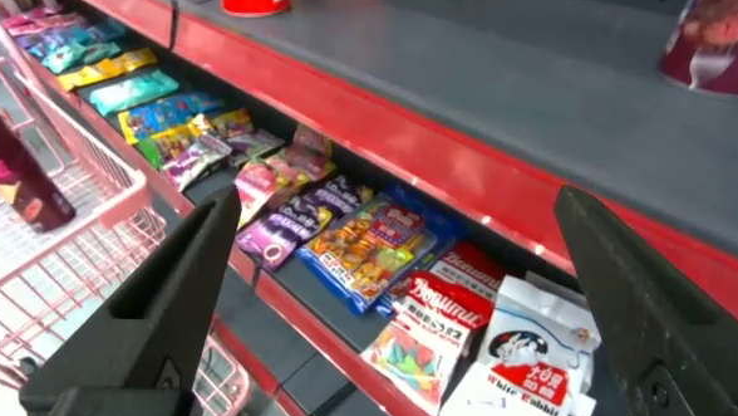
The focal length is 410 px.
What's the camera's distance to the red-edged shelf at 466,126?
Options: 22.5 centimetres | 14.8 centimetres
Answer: 22.5 centimetres
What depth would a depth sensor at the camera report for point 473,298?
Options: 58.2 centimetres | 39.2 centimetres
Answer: 58.2 centimetres
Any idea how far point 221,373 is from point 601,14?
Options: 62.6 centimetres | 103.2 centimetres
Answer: 103.2 centimetres
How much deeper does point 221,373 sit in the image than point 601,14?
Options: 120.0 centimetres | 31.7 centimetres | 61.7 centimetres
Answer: 61.7 centimetres
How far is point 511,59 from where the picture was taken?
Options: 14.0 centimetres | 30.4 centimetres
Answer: 30.4 centimetres
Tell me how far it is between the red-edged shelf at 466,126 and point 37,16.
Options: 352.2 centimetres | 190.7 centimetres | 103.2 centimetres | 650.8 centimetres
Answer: 190.7 centimetres
